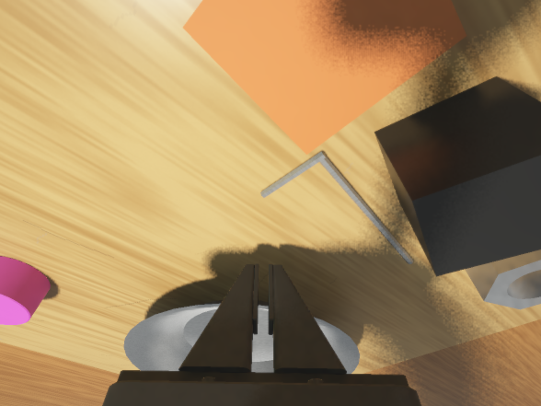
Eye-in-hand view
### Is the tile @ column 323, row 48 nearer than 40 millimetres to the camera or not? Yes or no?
No.

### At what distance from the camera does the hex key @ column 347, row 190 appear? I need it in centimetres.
12.0

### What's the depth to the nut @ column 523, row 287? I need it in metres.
0.144

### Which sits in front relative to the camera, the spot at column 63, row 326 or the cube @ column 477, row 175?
cube @ column 477, row 175

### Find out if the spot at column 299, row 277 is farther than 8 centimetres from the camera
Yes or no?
Yes.

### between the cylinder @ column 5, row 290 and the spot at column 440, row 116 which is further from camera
cylinder @ column 5, row 290

